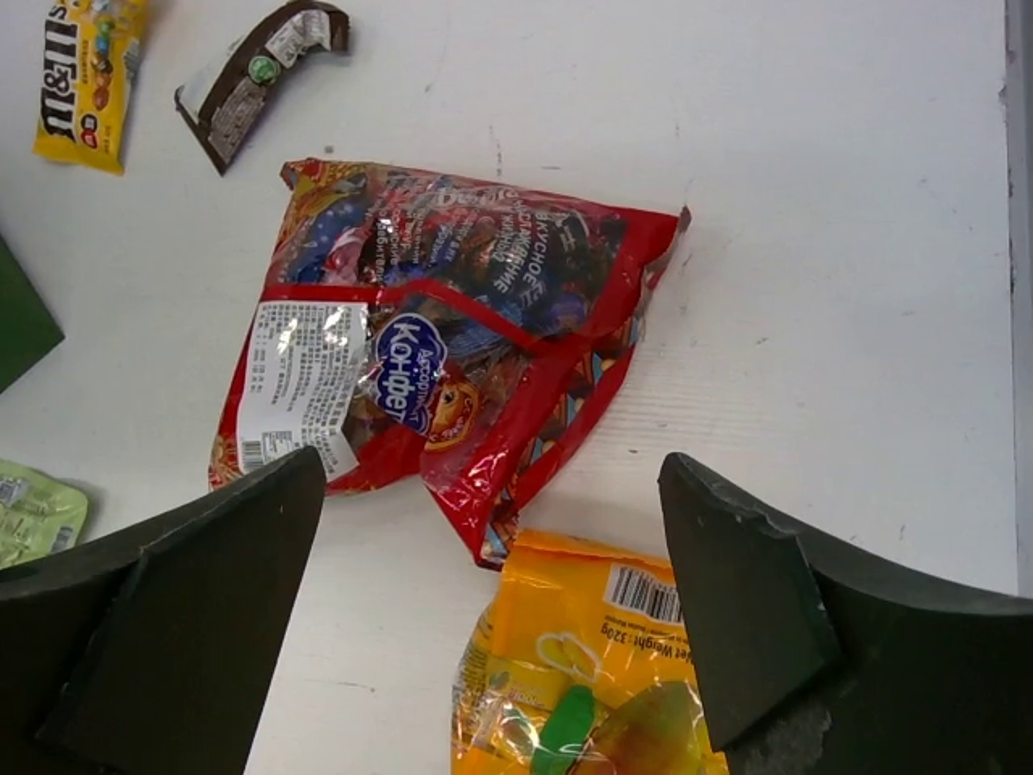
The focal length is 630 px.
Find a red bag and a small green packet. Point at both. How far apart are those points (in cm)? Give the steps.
Red bag: at (443, 335), depth ≈ 29.0 cm
Small green packet: at (41, 509), depth ≈ 39.8 cm
Gap across the image ≈ 28.7 cm
Depth gap = 39.8 - 29.0 = 10.8 cm
Distance = √(gap across the image² + depth gap²) = √(28.7² + 10.8²) = 30.7 cm
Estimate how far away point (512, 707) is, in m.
0.296
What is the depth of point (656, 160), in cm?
36.6
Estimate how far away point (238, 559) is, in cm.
10.6
